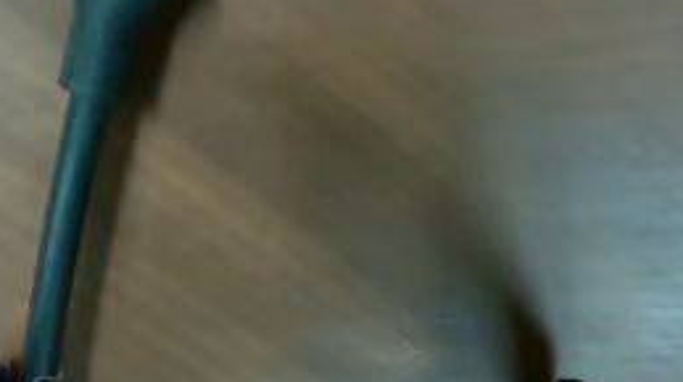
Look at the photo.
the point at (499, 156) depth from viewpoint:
90 millimeters
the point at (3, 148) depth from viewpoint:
84 millimeters
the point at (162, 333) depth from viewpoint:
94 millimeters
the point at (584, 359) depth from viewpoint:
101 millimeters
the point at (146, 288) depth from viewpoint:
92 millimeters
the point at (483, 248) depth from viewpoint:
94 millimeters
